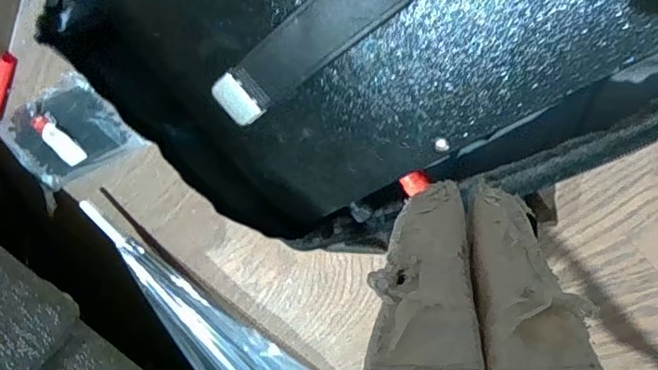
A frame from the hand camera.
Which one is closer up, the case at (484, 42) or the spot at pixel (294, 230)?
The case at (484, 42).

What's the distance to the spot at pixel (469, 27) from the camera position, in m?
0.248 m.

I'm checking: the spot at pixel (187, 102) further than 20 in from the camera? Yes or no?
No.

